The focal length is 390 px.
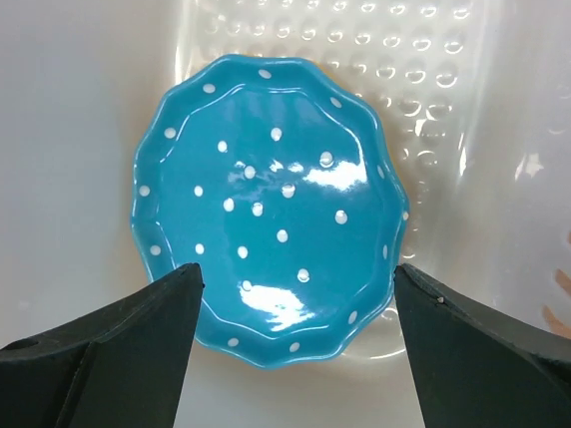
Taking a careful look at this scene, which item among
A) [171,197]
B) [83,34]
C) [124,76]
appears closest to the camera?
[83,34]

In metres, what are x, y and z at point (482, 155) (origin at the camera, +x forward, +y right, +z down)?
(0.226, 0.116, -0.035)

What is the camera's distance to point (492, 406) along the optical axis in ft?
0.23

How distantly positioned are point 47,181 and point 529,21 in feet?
0.93

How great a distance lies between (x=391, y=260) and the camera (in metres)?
0.22

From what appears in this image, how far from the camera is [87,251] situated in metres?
0.27

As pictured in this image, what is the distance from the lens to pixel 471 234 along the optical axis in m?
0.24

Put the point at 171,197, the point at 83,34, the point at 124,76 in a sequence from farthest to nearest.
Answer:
1. the point at 171,197
2. the point at 124,76
3. the point at 83,34

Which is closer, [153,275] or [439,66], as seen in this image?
[439,66]

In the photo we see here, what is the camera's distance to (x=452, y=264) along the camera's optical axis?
244 mm

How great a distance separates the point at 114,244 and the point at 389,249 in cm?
19.3

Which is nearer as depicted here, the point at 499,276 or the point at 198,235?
the point at 499,276

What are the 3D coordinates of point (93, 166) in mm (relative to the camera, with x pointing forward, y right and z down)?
(256, -123, -31)

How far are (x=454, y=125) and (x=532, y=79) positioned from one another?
0.04 meters

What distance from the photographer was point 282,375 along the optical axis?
280mm

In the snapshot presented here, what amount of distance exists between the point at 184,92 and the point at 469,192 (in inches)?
7.46

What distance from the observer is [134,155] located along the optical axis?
10.97 inches

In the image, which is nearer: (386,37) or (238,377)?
(386,37)

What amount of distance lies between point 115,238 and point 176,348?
0.621 feet

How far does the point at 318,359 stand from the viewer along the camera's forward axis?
237 mm

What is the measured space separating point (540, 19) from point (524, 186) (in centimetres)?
8.9

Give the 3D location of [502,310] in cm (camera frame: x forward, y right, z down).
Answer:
(23.8, 13.6, 6.1)

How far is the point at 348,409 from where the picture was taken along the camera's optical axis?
0.823ft
